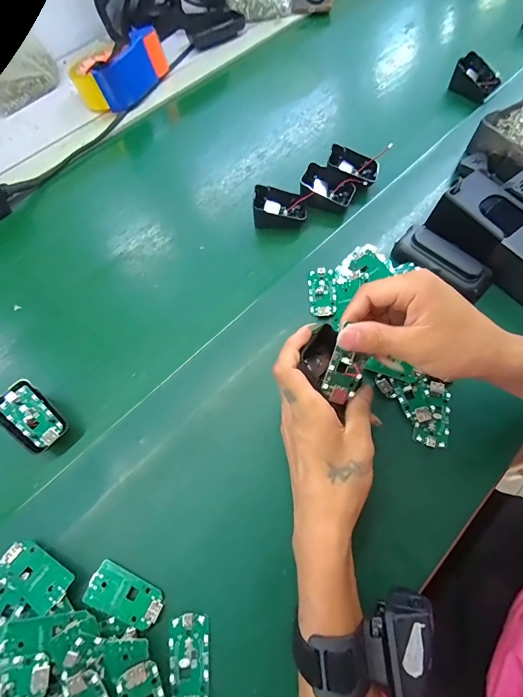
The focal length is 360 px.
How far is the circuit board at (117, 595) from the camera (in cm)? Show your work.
Edges: (90, 579), (160, 614)
Physical size: about 6.5 cm
Size in pixels = sqrt((160 - 90)^2 + (614 - 579)^2) = 78 px
Distance from the camera = focal length * physical size / size in pixels = 360 * 6.5 / 78 = 30.0 cm
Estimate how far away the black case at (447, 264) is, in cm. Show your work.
Edges: (399, 239), (488, 287)
Physical size: about 11.6 cm
Size in pixels = sqrt((488 - 399)^2 + (287 - 239)^2) = 101 px
Distance from the camera = focal length * physical size / size in pixels = 360 * 11.6 / 101 = 41.3 cm
